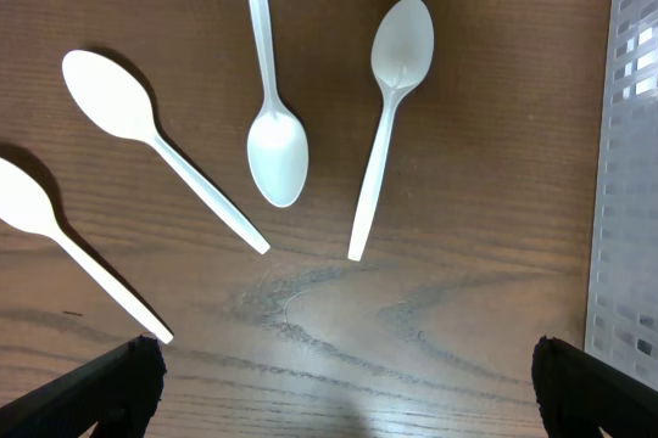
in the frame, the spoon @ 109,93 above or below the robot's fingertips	Above.
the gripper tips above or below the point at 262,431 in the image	Above.
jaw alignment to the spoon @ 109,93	Left 14.6cm; up 3.5cm.
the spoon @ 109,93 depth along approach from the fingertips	18.3cm.
